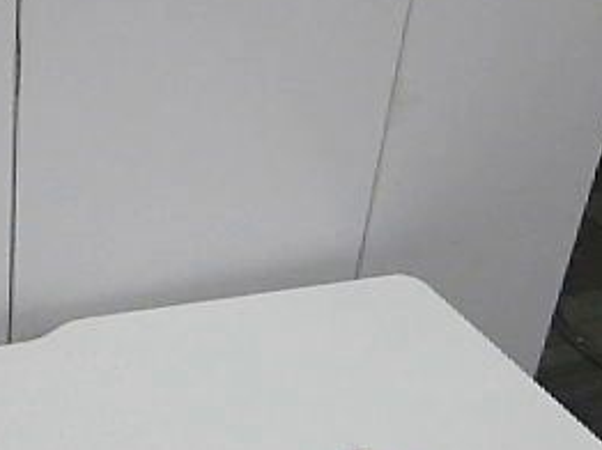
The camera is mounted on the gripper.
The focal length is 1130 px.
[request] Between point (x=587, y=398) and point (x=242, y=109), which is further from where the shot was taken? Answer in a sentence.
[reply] Between point (x=242, y=109) and point (x=587, y=398), the object deeper in the scene is point (x=587, y=398).
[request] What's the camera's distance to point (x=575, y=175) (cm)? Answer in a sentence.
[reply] The depth of point (x=575, y=175) is 148 cm.
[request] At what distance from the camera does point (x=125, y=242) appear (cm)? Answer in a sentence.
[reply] The estimated depth of point (x=125, y=242) from the camera is 114 cm.
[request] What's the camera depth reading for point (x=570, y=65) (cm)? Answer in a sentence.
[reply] Point (x=570, y=65) has a depth from the camera of 137 cm.
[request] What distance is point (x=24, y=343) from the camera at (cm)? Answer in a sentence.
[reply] The distance between the lens and point (x=24, y=343) is 107 cm.
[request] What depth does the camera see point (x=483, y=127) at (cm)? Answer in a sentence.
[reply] Point (x=483, y=127) lies at roughly 133 cm from the camera.
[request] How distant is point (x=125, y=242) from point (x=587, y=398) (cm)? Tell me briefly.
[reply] Straight-line distance, point (x=587, y=398) to point (x=125, y=242): 154 cm.
